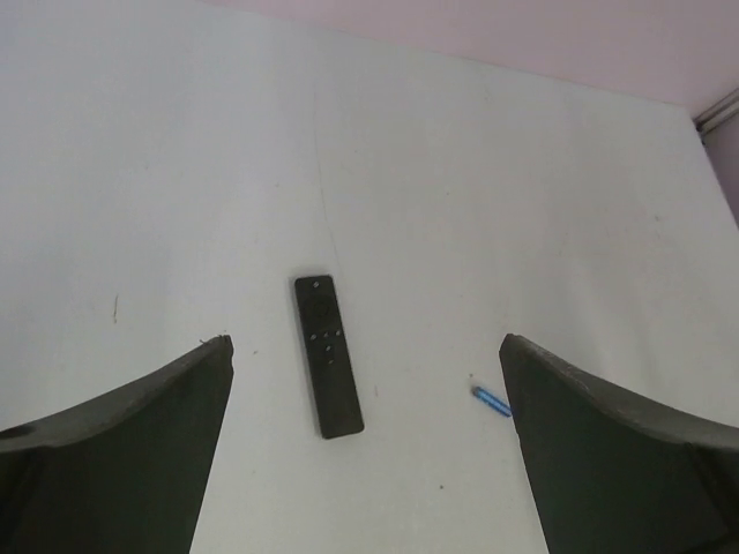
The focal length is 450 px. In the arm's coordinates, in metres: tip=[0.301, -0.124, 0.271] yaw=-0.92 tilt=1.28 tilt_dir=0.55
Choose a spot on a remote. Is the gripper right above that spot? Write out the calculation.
Remote: pixel (335, 389)
Spot straight below the gripper: (277, 413)
Gap right in the picture ≈ 0.048 m
Gap up in the picture ≈ 0.020 m
Picture right, in the arm's axes = (cos(yaw), sin(yaw)) = (cos(-0.92), sin(-0.92)) = (0.606, -0.796)
Picture up, in the arm's axes = (-sin(yaw), cos(yaw)) = (0.796, 0.606)
Move = gap right × picture right + gap up × picture up = 0.048 × (0.606, -0.796) + 0.020 × (0.796, 0.606) = (0.045, -0.026) m
Target = tip + move = (0.301, -0.124) + (0.045, -0.026) = (0.346, -0.150) m
Length of the move = √(0.045² + (-0.026)²) = 0.052 m
Lined up (within 0.02 m)? 0.052 ≥ 0.02, so no
